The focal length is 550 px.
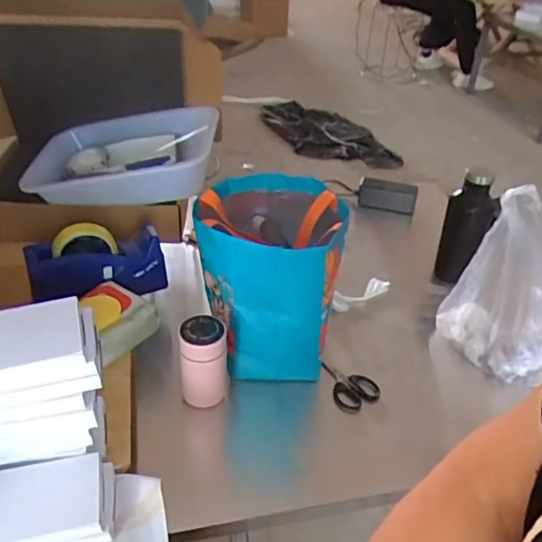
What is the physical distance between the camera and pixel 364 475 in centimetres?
70.2

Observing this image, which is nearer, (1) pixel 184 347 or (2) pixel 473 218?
(1) pixel 184 347

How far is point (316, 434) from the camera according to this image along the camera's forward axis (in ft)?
2.491

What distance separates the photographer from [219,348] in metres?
0.730

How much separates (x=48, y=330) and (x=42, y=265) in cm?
28.3

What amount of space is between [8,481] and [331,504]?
0.381 meters

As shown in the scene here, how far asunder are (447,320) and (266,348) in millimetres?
340

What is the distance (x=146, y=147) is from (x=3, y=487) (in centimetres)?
72.7

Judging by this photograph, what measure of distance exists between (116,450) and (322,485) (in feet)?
0.847

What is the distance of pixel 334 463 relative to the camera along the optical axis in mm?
713

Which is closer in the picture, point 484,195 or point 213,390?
point 213,390

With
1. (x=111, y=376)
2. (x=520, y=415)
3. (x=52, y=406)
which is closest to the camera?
(x=520, y=415)

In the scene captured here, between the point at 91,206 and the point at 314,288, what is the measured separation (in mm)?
485

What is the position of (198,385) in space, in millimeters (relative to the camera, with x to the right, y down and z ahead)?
(-101, 159, 761)

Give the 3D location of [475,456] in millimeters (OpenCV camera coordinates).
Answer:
(136, 123, 364)

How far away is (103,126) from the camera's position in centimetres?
119.3

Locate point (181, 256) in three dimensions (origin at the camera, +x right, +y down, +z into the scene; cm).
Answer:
(-18.5, -2.9, 112.6)

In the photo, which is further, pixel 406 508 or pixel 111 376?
pixel 111 376

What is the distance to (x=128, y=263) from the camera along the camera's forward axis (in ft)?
2.860

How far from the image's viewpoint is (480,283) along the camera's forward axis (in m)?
0.895

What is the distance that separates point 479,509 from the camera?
347mm

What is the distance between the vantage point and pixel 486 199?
984 mm

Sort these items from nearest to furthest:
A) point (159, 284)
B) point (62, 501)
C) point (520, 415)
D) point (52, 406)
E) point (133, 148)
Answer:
1. point (520, 415)
2. point (52, 406)
3. point (62, 501)
4. point (159, 284)
5. point (133, 148)
